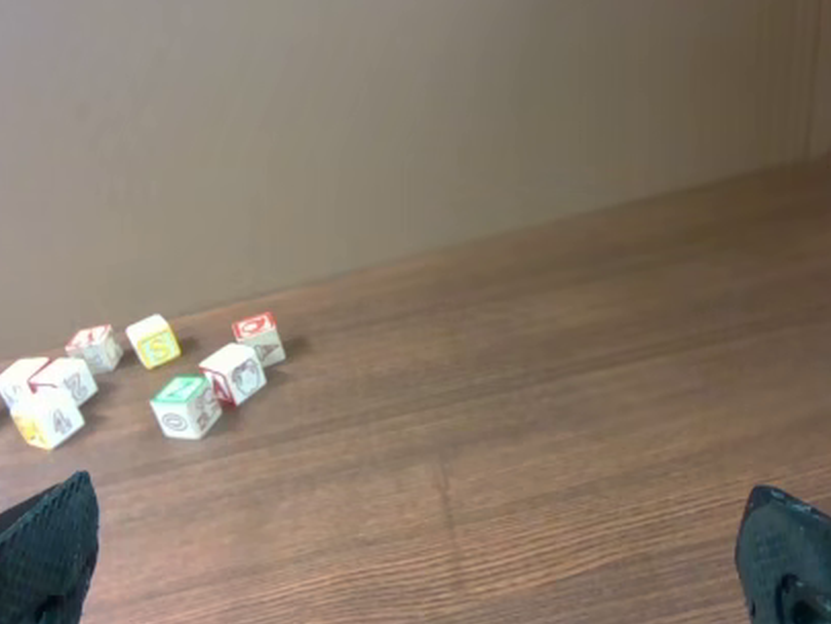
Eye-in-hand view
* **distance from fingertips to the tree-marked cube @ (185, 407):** 37.0 cm.
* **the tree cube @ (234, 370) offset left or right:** Left 12.9 cm.
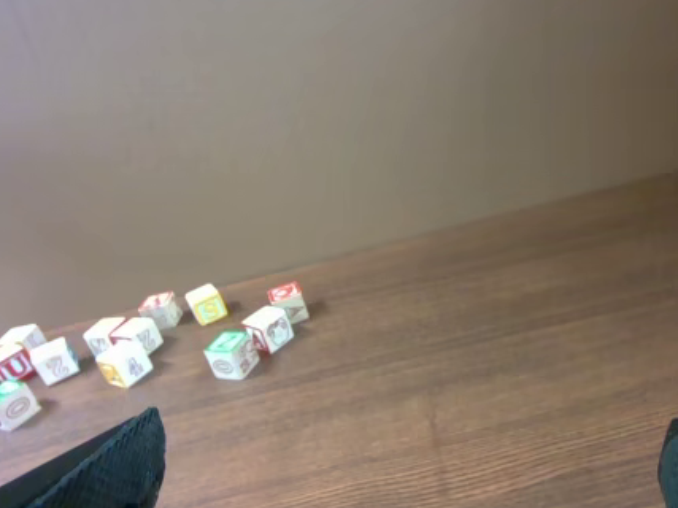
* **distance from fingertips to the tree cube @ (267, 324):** 38.7 cm.
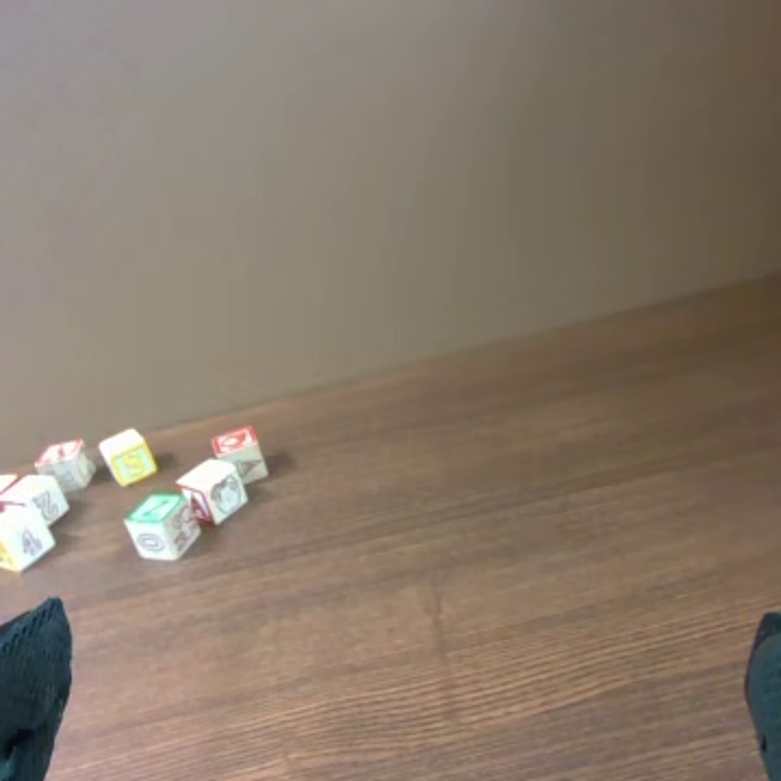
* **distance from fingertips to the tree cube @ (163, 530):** 37.1 cm.
